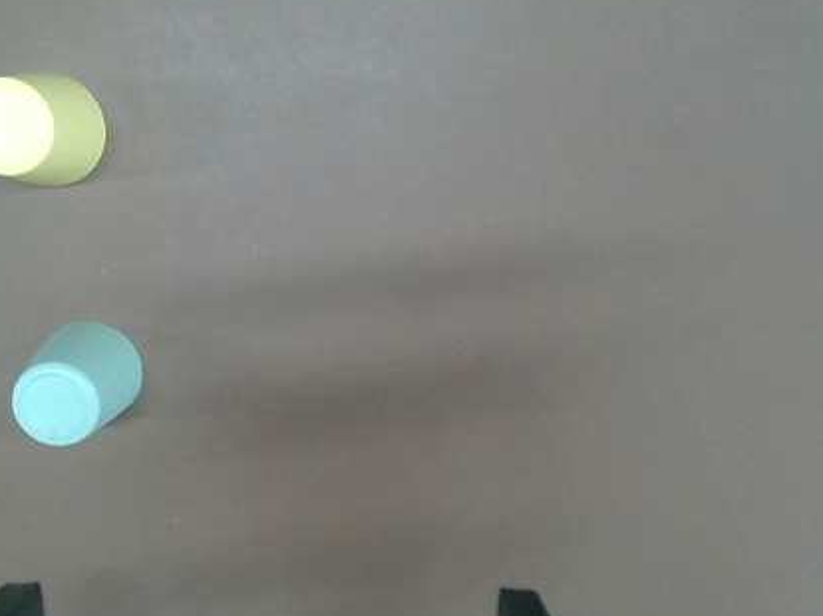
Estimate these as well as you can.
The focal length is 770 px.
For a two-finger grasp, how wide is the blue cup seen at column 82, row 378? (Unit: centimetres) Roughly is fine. 6
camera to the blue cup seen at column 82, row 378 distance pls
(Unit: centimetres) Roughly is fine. 49
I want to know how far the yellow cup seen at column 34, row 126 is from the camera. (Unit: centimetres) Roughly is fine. 45
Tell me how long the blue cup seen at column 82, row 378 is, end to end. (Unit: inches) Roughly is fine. 4
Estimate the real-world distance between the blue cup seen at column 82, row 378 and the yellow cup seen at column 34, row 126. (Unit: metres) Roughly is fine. 0.16
